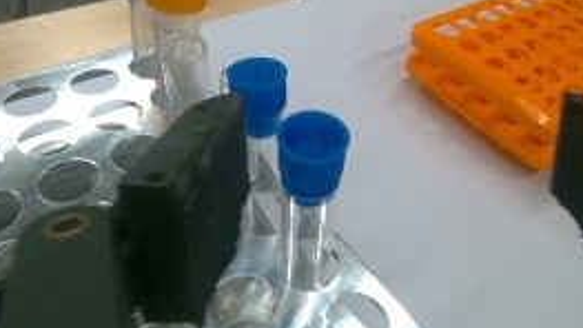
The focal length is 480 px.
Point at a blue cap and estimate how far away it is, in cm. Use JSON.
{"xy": [256, 76], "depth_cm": 12.3}
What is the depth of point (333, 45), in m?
0.376
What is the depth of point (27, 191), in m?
0.152
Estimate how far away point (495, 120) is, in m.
0.303
